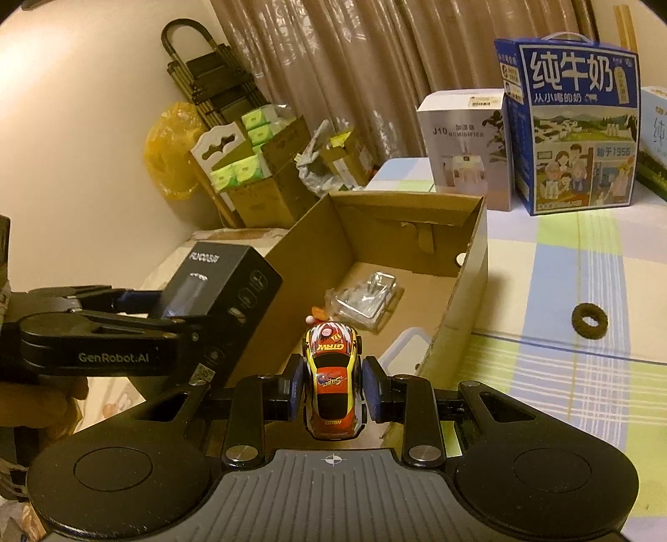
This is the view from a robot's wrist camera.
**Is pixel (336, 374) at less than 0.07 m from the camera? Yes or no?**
No.

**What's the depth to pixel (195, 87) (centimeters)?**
132.6 cm.

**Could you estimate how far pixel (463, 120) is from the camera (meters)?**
0.380 m.

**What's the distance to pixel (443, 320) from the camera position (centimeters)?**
20.5 cm.

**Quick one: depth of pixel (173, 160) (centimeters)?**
122.5 cm.

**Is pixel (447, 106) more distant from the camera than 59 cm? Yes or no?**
No.

